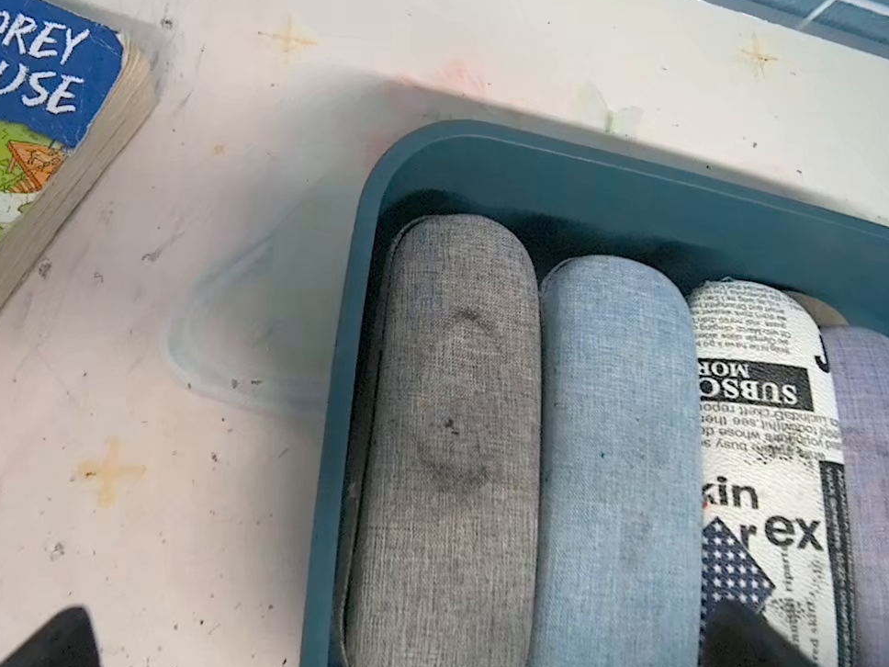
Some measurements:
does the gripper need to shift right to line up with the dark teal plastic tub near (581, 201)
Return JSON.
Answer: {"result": true}
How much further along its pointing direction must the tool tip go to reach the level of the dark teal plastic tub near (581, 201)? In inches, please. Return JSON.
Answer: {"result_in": 7.9}
